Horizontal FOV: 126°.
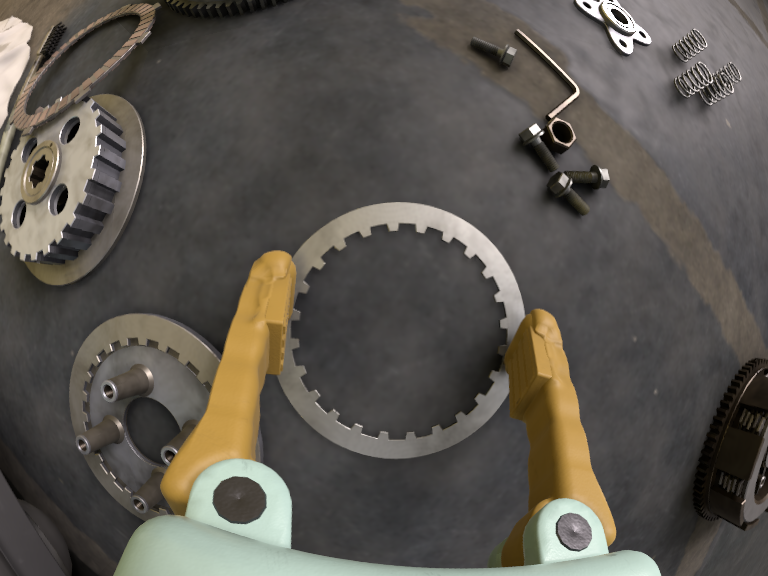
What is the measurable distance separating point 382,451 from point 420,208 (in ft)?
0.343

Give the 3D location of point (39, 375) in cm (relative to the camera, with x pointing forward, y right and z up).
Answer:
(12.8, -20.1, -5.1)

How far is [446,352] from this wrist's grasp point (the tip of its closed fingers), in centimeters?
2.5

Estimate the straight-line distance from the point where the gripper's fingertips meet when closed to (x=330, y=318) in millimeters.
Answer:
32

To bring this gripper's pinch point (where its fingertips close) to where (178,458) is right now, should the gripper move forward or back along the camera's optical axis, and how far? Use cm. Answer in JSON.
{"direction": "back", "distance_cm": 8.3}

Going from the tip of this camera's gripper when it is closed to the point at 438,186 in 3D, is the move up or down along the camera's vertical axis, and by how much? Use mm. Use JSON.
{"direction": "up", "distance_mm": 54}

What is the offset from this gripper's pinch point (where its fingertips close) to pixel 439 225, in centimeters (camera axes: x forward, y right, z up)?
(0.9, 1.4, 3.6)

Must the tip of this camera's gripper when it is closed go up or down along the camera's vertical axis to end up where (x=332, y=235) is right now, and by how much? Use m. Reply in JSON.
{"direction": "up", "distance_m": 0.031}

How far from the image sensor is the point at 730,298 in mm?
158

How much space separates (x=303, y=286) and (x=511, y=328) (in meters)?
0.090

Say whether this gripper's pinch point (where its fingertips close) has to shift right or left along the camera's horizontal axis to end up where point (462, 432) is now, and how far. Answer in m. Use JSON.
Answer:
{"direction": "right", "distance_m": 0.025}

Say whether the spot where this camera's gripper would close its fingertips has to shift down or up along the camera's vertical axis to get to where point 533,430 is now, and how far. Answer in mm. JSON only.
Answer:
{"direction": "down", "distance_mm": 34}

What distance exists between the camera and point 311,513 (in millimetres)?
137

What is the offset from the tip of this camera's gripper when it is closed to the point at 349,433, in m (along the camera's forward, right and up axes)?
(0.003, -0.024, -0.051)

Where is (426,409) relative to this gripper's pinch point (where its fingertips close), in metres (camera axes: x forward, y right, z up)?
(0.007, 0.009, -0.042)

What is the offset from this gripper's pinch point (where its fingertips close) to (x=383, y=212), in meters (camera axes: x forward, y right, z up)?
(0.007, -0.010, 0.041)

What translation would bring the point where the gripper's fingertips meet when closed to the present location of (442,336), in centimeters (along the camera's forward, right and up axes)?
(0.9, 1.5, -1.0)

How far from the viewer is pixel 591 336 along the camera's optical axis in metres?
0.148

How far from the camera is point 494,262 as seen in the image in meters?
0.145
